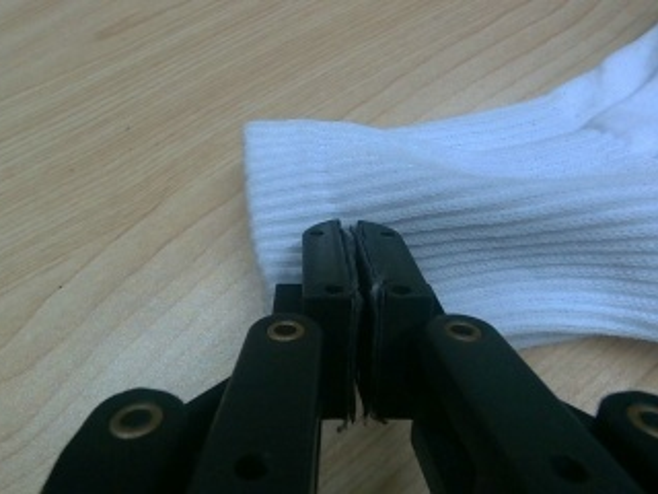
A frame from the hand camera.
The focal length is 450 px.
camera-to-ribbed cuff @ (537, 206) distance (millimetres): 100
the surface at (25, 332) → the ribbed cuff @ (537, 206) length (millimetres): 138
camera depth of the surface at (25, 332) (millimetres): 122
foreground pick, the surface at (486, 58) vs the surface at (644, 171): surface at (644, 171)
the surface at (204, 48) depth estimate (millimetres): 170
the surface at (504, 178) camera depth (millimetres): 105
range to the surface at (358, 464) (millimetres): 101
distance camera to the surface at (196, 287) (millimetres): 124
